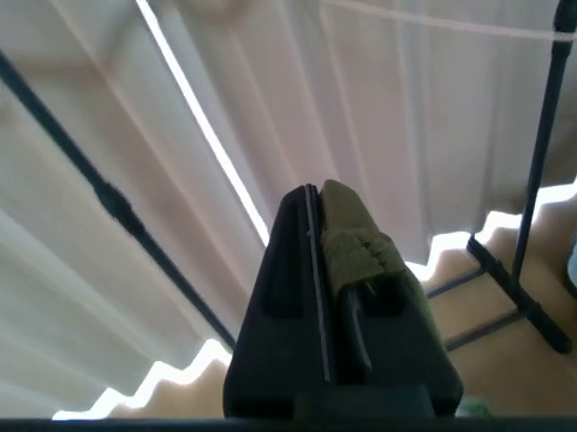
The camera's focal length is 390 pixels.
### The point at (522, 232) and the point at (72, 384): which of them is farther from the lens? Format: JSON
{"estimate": "point at (72, 384)"}

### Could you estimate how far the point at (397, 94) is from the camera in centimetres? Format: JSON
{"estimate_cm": 79.5}

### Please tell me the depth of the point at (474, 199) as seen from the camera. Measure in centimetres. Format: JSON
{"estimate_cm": 112.7}

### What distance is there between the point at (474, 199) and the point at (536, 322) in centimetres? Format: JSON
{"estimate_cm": 36.3}

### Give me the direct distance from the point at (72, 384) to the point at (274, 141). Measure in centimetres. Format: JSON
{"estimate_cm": 93.8}

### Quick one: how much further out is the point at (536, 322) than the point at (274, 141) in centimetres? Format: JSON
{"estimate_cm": 21.8}

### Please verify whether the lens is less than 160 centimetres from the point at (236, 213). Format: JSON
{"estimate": true}

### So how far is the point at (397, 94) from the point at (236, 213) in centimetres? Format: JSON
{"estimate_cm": 41.8}

